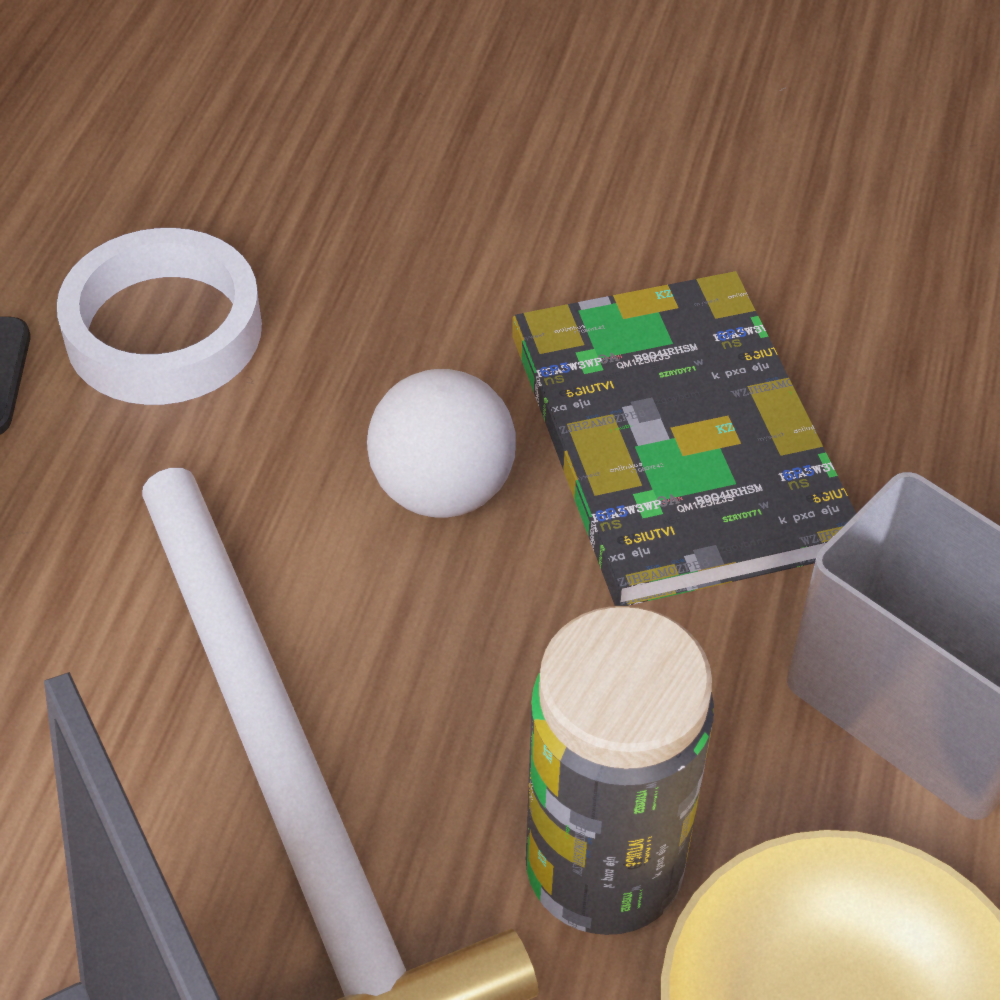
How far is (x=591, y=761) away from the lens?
614 millimetres

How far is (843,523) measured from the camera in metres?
0.82

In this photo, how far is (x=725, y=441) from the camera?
849 millimetres

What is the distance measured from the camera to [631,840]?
2.118 ft

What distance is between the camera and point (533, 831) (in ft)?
2.24

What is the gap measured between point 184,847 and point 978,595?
34.4cm

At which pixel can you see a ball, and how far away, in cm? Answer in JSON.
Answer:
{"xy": [441, 443], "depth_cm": 79.0}

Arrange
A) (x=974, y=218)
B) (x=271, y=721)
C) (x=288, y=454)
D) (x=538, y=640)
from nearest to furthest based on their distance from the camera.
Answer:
(x=271, y=721) → (x=538, y=640) → (x=288, y=454) → (x=974, y=218)

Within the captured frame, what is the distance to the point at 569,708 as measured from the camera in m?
0.61

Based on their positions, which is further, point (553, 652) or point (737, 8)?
point (737, 8)

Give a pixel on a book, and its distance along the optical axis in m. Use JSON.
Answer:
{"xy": [680, 437], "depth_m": 0.850}

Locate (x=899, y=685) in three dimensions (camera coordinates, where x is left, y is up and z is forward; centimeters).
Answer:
(-15.9, -7.4, 72.2)

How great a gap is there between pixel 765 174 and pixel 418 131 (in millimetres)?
192

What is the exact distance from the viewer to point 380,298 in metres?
0.93

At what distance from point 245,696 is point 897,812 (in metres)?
0.27

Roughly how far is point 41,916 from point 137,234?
1.182 ft

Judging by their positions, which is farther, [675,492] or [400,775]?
[675,492]

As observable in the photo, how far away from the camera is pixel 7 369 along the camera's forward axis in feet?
2.90

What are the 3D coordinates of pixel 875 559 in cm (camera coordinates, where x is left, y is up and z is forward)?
(-16.2, -2.6, 78.5)
